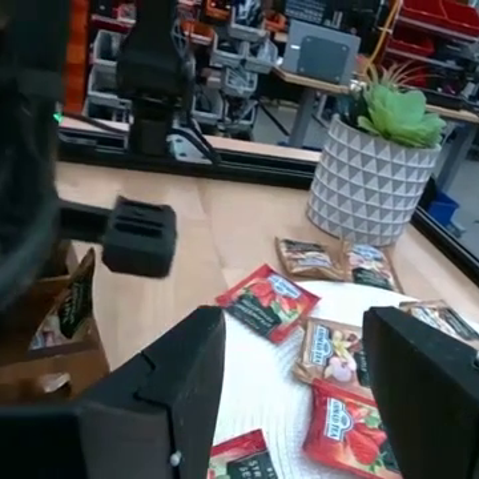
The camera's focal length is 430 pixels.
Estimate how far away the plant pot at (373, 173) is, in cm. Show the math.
True span ≈ 12.2 cm
Edge pixels: (315, 170), (417, 201)
Span in pixels = √((417 − 315)² + (201 − 170)²) = 107 px
Depth = focal length × true span ÷ span in pixels = 430 × 12.2 ÷ 107 = 49.0 cm
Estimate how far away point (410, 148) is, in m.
0.451
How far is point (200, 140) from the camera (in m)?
0.575
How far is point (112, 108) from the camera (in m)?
2.067
